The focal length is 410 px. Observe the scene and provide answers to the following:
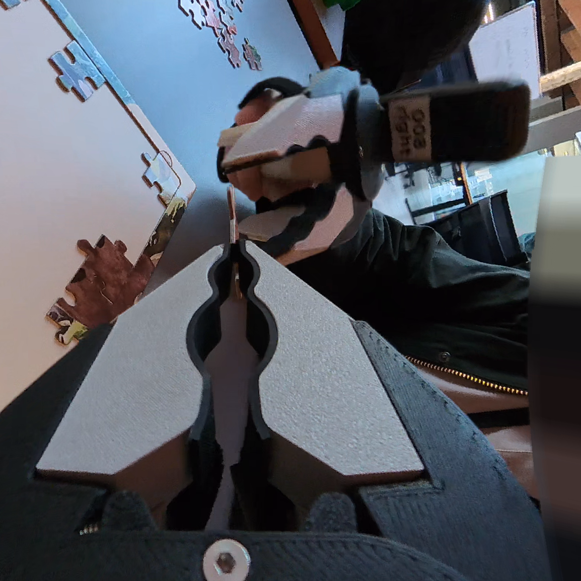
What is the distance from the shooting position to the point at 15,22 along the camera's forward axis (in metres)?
0.222

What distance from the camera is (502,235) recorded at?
1822mm

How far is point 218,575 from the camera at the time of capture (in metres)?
0.052

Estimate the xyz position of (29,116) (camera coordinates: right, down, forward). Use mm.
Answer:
(-155, -104, 220)

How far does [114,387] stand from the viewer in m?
0.076

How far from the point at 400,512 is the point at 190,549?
1.20 inches

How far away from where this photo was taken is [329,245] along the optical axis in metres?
0.241

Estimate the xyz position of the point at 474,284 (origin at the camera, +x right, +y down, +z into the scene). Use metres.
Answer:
(0.210, -0.008, 0.509)

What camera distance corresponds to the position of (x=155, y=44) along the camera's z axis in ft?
1.130

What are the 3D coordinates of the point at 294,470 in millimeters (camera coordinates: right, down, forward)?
(0, 30, 70)

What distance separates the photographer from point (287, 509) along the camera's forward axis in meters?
0.349

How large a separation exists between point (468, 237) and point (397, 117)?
5.873 ft

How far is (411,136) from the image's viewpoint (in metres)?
0.280

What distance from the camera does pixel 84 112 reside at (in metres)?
0.258
